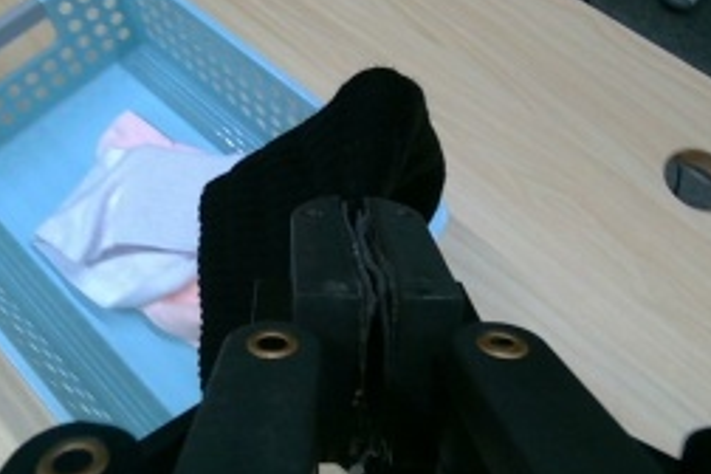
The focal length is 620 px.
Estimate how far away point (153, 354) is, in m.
0.371
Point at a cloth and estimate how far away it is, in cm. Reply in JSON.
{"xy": [117, 235], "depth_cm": 37.9}
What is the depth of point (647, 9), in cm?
132.1
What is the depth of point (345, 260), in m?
0.087
